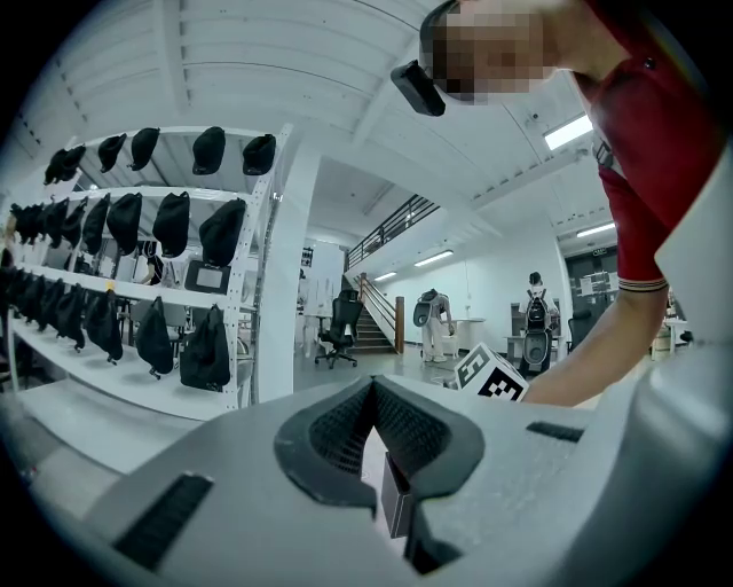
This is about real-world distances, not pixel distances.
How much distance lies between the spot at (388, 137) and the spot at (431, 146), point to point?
49 cm.
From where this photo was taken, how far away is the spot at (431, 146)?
155 cm.
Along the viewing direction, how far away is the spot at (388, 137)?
150 cm.
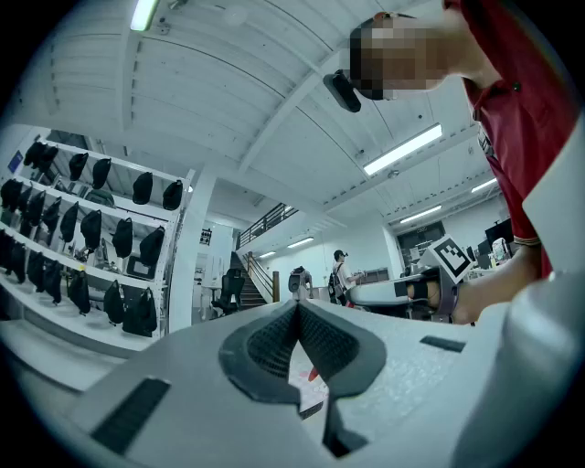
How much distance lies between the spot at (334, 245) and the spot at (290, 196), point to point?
224 cm.
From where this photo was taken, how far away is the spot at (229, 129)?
148 cm.
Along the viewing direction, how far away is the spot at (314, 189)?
272 cm.
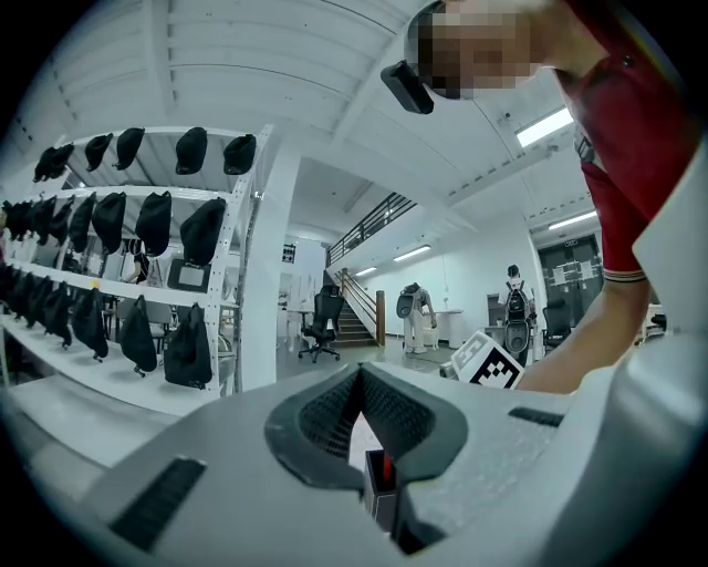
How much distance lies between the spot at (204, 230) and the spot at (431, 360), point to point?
293 cm.
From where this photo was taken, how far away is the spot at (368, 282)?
572 cm.
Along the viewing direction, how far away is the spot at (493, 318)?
256 cm.
